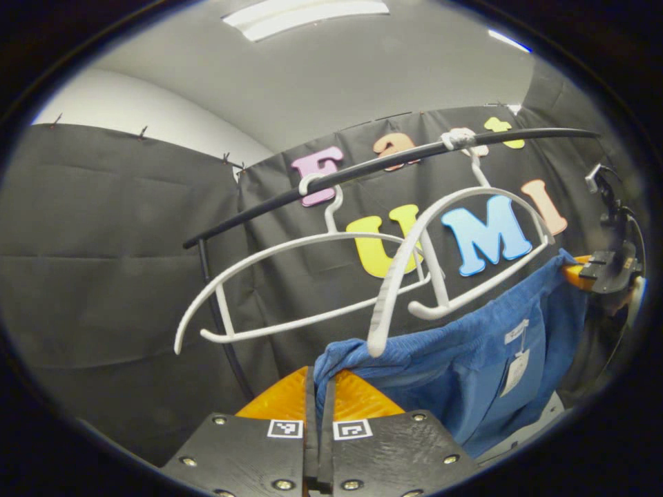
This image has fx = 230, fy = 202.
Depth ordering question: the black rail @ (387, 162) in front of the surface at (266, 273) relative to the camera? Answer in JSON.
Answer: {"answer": true}
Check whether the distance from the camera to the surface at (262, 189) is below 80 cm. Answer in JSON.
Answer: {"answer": false}
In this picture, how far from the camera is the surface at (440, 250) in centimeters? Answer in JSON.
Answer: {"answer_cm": 78.2}
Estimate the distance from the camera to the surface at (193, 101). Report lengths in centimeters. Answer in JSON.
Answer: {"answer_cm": 156.6}
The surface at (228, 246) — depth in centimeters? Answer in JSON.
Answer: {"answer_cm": 97.9}
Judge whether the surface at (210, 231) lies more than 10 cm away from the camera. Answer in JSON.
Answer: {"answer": true}
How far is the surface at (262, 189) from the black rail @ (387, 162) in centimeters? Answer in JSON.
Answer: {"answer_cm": 106.9}
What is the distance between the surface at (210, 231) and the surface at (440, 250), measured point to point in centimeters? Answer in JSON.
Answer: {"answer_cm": 77.0}
